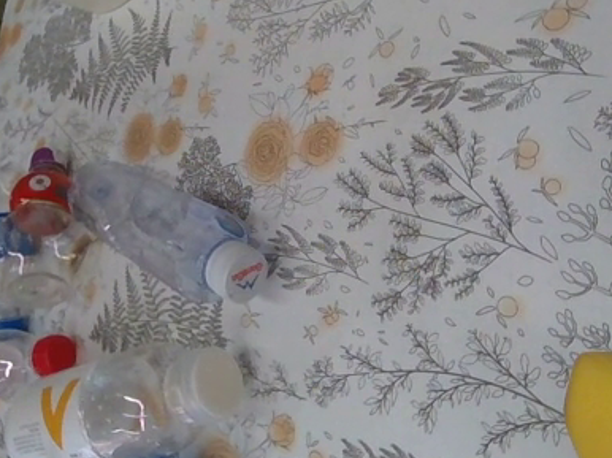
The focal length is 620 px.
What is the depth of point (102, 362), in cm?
38.1
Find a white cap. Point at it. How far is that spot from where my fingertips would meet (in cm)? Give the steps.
Where the fingertips would meet: at (261, 387), depth ≈ 9.3 cm
White cap: at (237, 267), depth ≈ 33.6 cm
Ahead = object depth - fingertip depth = 33.6 - 9.3 = 24.3 cm
Right of the fingertips ≈ -1.0 cm
Down from the fingertips ≈ 2.7 cm
Distance = √(ahead² + right² + down²) = √(24.3² + (-1.0)² + 2.7²) = 24.5 cm
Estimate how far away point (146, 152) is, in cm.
48.4
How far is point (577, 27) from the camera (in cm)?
26.9
